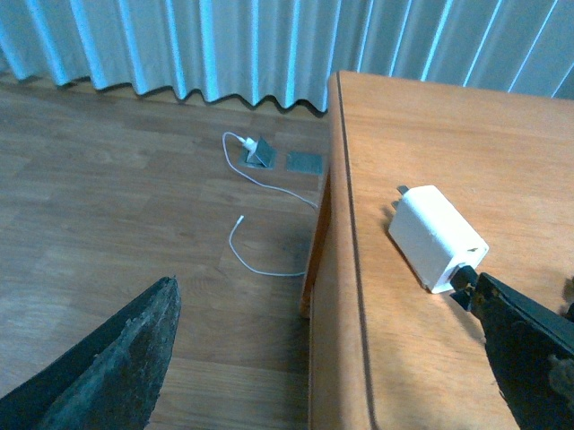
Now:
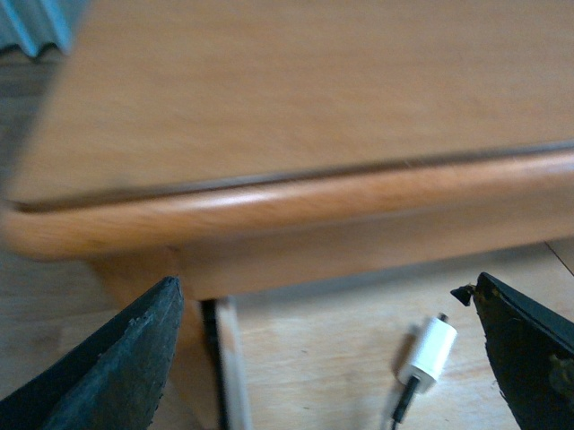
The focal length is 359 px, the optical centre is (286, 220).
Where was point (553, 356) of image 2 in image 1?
on the gripper
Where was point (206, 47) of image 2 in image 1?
hidden
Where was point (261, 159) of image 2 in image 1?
out of view
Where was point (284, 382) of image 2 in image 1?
out of view
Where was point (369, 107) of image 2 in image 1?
out of view
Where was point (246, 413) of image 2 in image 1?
out of view
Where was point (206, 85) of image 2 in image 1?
hidden
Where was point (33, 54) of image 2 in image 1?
[182, 99]
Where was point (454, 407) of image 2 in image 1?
out of view
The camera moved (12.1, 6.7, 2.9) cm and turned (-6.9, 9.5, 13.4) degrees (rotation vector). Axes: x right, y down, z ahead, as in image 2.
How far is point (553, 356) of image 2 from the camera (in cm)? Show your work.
Match in image 1: it moves with the camera, so can't triangulate
Estimated depth ≈ 7.3 cm
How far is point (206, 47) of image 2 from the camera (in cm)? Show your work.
Match in image 1: hidden, so can't triangulate
Estimated depth ≈ 20.5 cm
